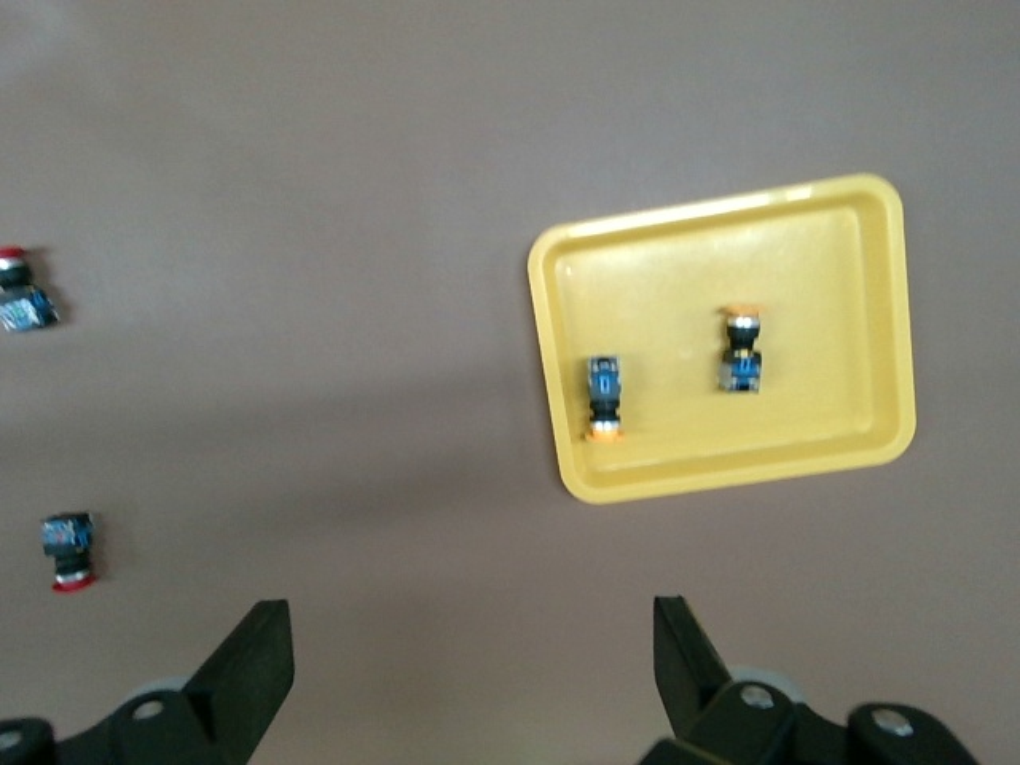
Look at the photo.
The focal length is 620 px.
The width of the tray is 0.338 m.
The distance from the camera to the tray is 0.554 m.
